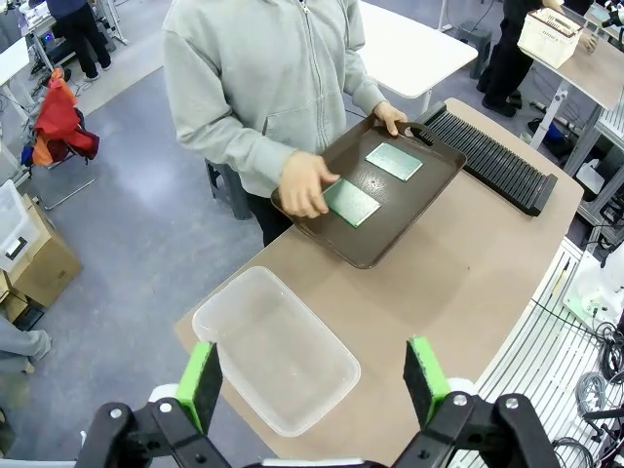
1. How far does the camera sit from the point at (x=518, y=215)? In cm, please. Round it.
90cm.
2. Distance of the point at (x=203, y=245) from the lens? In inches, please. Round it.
75in from the camera.
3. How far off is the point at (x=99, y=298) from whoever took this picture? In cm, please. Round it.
The point at (x=99, y=298) sits about 174cm away.
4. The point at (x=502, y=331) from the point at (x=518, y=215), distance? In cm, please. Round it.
Looks like 36cm.
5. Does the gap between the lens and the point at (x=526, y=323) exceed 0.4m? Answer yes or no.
Yes
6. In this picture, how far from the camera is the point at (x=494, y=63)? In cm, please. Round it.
The depth is 210cm.
